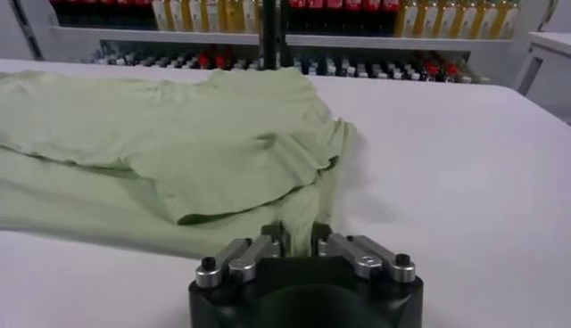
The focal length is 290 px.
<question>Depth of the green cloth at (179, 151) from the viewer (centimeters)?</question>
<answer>31.5 centimeters</answer>
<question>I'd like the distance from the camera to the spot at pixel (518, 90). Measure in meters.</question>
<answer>1.037 meters</answer>
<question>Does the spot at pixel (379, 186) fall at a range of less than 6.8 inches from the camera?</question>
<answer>no</answer>
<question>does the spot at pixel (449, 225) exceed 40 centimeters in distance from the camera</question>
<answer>no</answer>
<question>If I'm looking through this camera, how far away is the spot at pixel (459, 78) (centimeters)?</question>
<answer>122.5 centimeters</answer>
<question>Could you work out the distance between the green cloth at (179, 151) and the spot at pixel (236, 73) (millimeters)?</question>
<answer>271 millimeters</answer>
